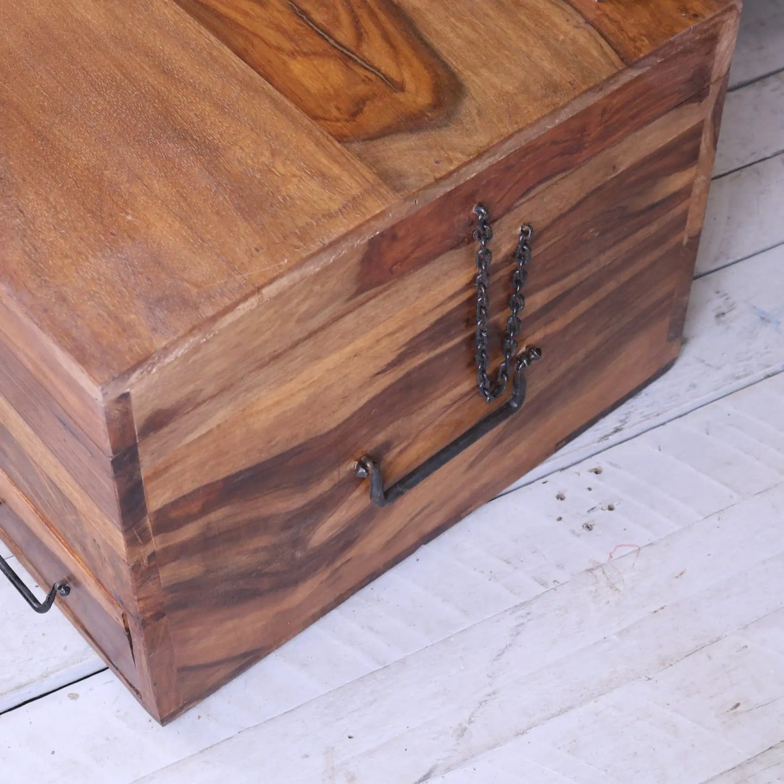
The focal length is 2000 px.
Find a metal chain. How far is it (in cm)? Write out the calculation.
Position in the image: (484, 304)
Endpoints: (486, 209), (495, 398)
Apparent span = √((495 - 486)² + (398 - 209)²) = 189 px
Real span ≈ 9.0 cm
Distance = focal length × real span / apparent span = 2000 × 9.0 / 189 = 95.2 cm
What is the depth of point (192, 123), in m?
0.895
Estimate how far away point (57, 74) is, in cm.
91.2
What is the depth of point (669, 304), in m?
1.086
